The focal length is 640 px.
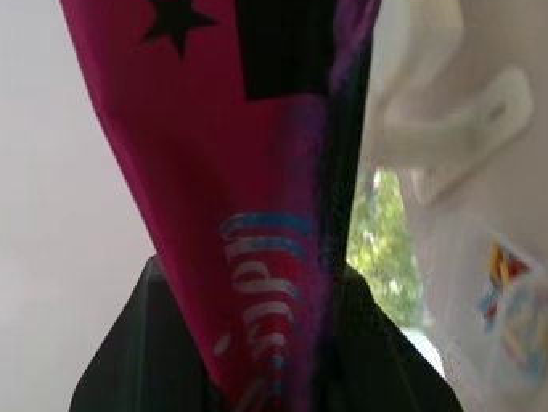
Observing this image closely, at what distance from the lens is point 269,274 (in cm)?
6.1

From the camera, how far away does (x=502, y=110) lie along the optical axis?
0.436 metres

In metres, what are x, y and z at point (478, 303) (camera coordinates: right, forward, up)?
(0.132, 0.438, -0.064)

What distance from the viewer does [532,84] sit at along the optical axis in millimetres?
408

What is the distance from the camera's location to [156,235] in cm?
6.0

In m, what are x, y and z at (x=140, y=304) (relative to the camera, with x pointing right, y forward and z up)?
(-0.015, 0.070, -0.011)

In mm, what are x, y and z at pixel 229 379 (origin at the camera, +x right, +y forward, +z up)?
(-5, 63, -17)

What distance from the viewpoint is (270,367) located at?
2.50 inches

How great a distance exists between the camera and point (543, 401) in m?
0.419

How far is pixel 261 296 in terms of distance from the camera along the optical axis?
0.061 meters

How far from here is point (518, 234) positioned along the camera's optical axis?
0.422m

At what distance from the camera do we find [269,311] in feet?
0.202
